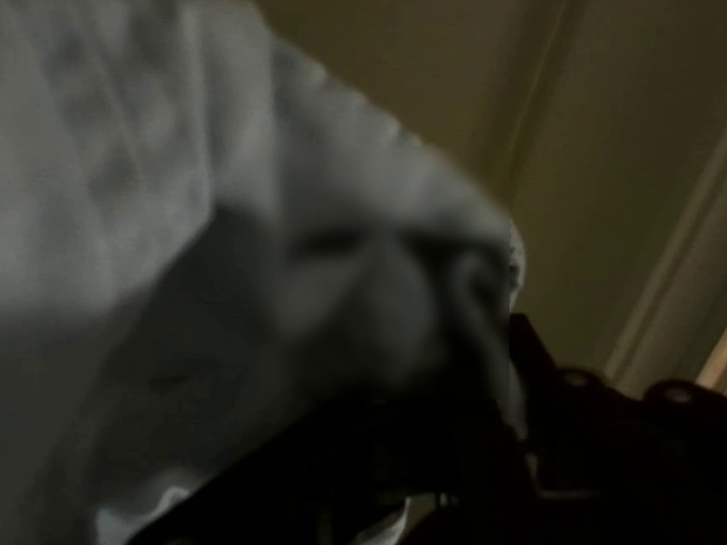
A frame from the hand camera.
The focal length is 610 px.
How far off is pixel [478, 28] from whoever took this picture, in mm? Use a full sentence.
The camera is separated from pixel [478, 28] by 405 millimetres.
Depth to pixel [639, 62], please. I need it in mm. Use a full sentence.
The distance between the lens and pixel [639, 62] is 379 millimetres.
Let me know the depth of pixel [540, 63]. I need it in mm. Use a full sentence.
From where the picture was taken, pixel [540, 63] is about 396 millimetres away.
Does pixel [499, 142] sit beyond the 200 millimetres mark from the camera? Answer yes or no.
Yes
